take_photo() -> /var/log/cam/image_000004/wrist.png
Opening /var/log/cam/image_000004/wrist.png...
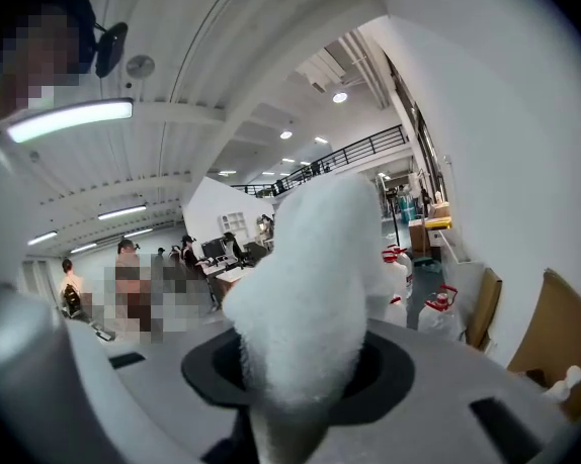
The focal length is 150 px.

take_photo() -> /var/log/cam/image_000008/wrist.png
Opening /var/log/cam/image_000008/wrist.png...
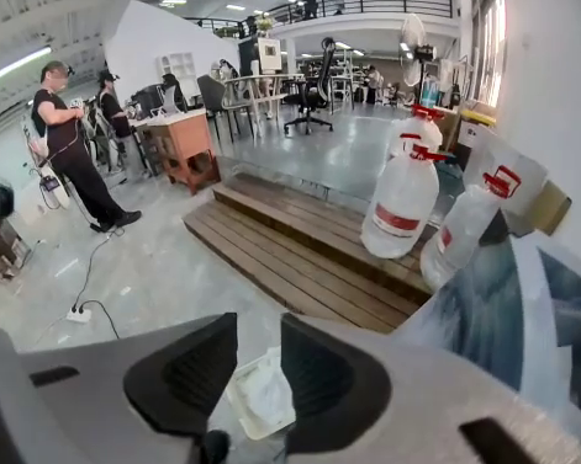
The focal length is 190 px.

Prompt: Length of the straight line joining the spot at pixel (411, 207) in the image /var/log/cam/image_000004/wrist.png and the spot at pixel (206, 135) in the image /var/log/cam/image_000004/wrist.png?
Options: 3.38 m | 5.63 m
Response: 5.63 m

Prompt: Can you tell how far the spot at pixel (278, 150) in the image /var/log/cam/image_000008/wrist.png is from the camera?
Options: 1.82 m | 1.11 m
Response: 1.82 m

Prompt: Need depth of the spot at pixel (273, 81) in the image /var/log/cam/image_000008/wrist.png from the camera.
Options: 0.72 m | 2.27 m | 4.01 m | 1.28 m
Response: 2.27 m

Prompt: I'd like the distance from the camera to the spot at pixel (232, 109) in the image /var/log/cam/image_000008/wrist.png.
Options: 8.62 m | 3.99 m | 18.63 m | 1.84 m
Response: 1.84 m

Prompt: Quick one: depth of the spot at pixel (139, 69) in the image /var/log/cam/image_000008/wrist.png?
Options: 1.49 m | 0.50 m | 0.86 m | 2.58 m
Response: 2.58 m

